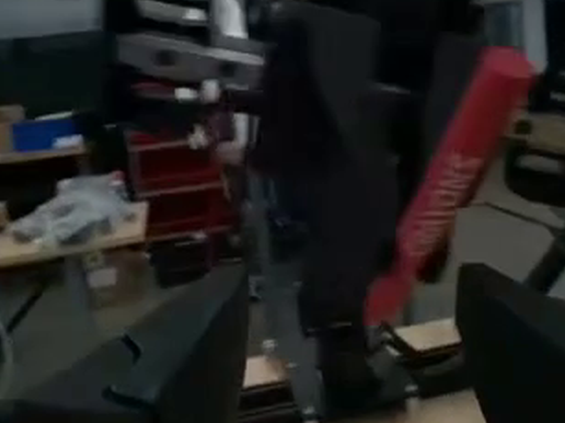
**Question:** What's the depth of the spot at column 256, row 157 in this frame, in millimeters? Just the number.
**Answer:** 185

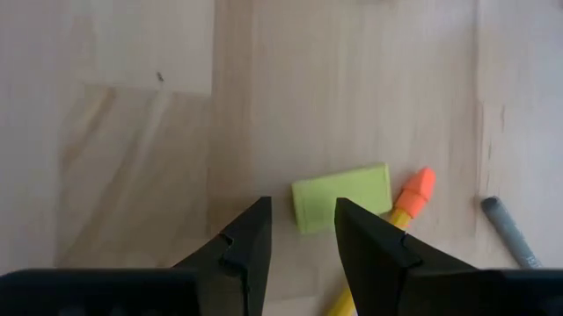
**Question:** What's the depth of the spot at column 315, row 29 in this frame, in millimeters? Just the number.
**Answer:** 119

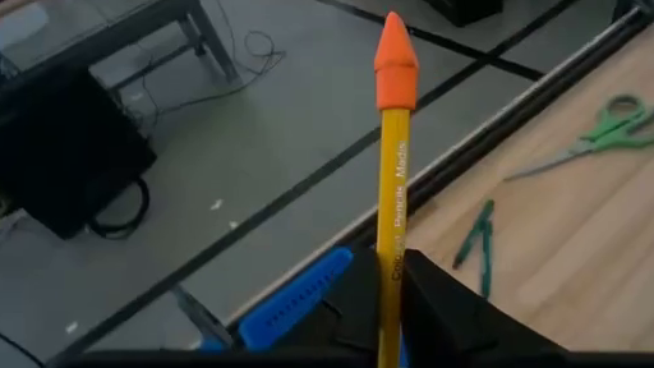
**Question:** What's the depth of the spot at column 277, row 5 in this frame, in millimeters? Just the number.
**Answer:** 3224

